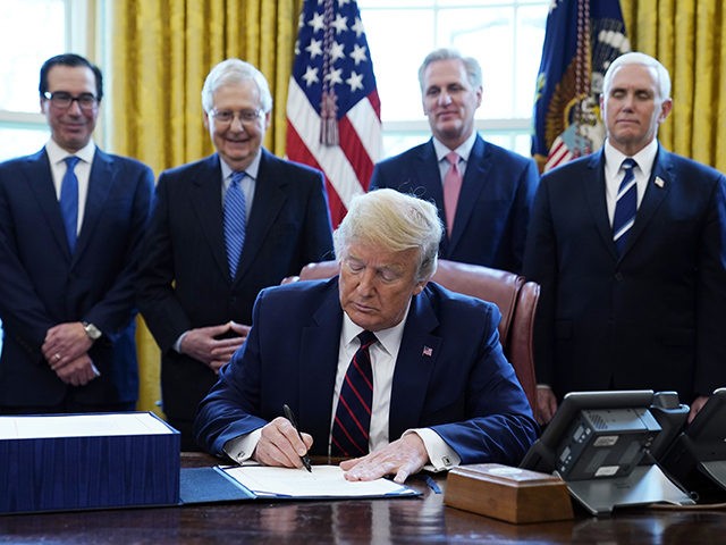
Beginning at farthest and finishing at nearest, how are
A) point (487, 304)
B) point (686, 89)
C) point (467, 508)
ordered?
point (686, 89) → point (487, 304) → point (467, 508)

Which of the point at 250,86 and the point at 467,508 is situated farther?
the point at 250,86

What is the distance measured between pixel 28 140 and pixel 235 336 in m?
2.47

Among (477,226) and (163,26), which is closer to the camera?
(477,226)

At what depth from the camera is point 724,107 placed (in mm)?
5246

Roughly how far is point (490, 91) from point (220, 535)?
4529 mm

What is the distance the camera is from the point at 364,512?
2111 millimetres

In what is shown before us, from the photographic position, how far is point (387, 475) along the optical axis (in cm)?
251

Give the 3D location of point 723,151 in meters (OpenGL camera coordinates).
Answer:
(1.80, 0.60, -5.25)

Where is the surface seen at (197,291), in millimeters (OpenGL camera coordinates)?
(-673, -76, -4293)

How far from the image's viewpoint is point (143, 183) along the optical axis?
4688 millimetres

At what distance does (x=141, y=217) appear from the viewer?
463 centimetres

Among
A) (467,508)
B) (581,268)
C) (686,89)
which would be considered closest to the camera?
(467,508)

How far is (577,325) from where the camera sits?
4.17m

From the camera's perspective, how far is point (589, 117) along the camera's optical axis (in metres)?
5.35

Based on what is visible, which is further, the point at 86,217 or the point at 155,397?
the point at 155,397

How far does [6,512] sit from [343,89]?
394 centimetres

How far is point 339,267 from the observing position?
3.01 metres

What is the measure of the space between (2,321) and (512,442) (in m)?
2.46

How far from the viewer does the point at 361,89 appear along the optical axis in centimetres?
567

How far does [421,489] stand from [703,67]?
3617 mm

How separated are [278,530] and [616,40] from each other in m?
4.00

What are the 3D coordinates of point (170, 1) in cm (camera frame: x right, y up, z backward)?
(-105, 147, -573)
